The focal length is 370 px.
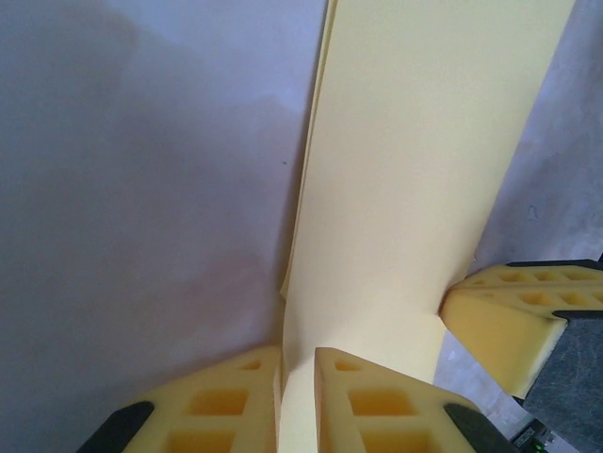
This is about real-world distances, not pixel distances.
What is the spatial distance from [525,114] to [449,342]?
0.102 metres

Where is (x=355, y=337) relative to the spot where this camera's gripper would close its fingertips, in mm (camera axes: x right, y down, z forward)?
(19, 0, 25)

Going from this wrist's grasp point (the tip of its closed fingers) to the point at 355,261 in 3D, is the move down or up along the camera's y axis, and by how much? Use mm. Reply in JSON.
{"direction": "up", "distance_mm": 25}

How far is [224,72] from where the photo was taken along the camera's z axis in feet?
0.214

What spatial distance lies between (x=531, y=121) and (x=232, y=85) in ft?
0.432

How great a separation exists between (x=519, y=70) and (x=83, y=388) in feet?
0.508

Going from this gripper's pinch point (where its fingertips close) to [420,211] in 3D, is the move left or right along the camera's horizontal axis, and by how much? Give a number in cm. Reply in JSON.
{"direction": "right", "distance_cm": 3.9}

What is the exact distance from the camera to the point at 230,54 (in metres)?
0.065

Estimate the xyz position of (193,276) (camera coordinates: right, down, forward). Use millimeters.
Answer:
(-21, 10, 76)

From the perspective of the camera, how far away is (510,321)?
0.407 feet

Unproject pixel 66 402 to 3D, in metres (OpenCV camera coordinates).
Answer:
(-0.043, 0.032, 0.068)

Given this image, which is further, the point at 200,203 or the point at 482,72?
the point at 482,72

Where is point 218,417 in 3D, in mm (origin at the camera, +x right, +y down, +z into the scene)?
(-13, 31, 61)

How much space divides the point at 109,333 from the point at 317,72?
6.6 centimetres

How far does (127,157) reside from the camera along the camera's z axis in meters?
0.060

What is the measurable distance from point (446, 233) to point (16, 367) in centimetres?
12.5

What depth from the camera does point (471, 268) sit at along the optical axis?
0.157 metres

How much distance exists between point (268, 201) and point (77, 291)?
40 millimetres

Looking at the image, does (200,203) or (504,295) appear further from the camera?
(504,295)

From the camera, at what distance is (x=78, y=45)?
51mm

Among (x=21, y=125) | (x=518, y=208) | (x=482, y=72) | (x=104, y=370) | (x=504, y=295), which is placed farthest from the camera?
(x=518, y=208)

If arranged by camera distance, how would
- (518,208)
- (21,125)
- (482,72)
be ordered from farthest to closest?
(518,208) > (482,72) > (21,125)

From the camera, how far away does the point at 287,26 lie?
0.069 m

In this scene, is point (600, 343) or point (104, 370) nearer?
point (104, 370)

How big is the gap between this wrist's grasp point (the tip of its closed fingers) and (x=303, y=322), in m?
0.011

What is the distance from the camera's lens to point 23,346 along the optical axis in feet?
0.198

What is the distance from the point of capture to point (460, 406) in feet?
0.210
